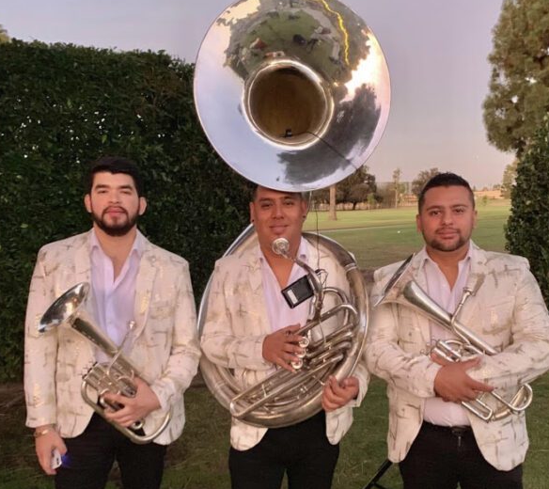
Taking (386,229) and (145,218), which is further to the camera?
(386,229)

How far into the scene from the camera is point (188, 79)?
383cm

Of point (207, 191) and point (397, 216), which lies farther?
point (397, 216)

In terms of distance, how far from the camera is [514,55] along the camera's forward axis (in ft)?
42.1

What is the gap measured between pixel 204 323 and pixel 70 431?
65cm

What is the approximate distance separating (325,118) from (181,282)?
97cm

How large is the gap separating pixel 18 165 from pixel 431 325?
2826mm

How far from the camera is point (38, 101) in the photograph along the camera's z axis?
3.36 meters

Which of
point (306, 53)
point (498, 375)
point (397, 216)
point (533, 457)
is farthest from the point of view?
point (397, 216)

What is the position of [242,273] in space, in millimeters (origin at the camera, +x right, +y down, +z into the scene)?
(-136, 120, 2095)

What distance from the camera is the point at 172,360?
202cm

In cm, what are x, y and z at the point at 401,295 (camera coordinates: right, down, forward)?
(49, 20, 193)

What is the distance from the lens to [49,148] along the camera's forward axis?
11.1 feet

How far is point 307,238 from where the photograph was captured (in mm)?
2219

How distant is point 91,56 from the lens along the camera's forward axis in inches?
137

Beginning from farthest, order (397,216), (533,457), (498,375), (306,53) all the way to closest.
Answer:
(397,216) > (533,457) > (306,53) > (498,375)

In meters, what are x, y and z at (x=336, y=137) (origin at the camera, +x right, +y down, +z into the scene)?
(0.27, -0.47, 2.20)

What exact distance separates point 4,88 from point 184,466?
2833 millimetres

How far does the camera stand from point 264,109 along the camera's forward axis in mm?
2278

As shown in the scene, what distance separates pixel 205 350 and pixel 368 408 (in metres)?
2.79

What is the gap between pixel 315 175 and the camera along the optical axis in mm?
2098

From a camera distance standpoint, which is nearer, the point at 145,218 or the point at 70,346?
the point at 70,346

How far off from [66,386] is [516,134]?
13260 mm
